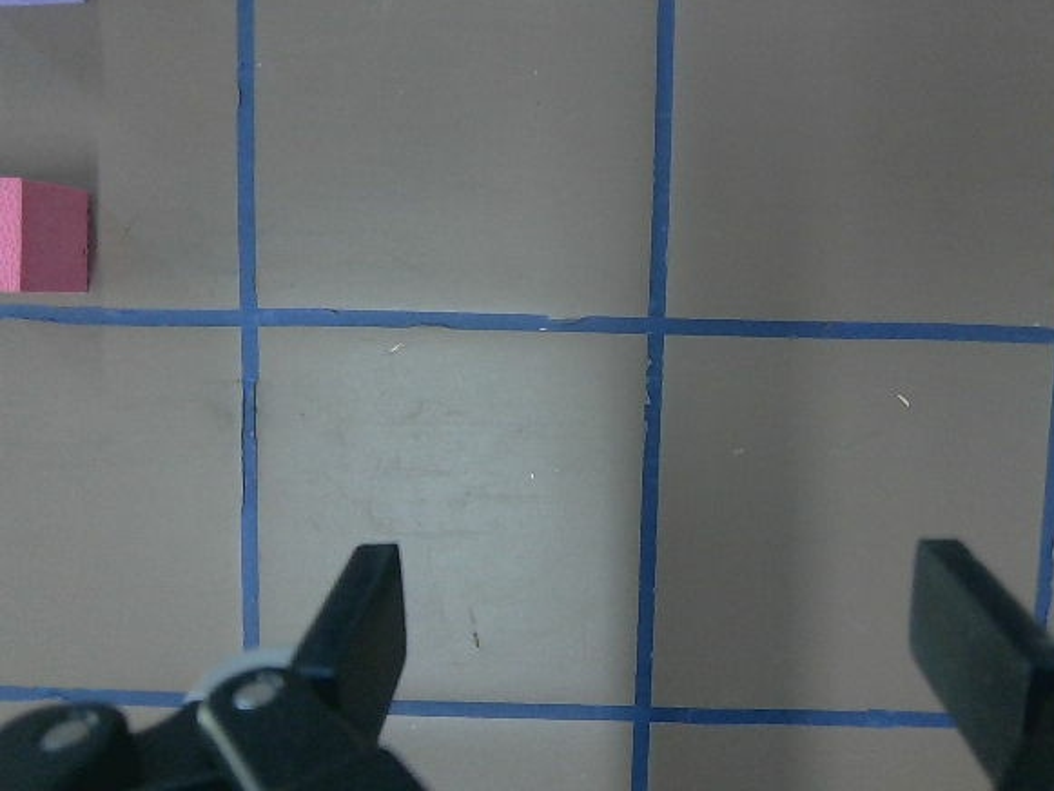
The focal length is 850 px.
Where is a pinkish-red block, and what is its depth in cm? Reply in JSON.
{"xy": [42, 214], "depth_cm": 45.8}
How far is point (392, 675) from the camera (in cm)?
13.6
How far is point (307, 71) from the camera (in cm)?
48.6
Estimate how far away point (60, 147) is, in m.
0.49
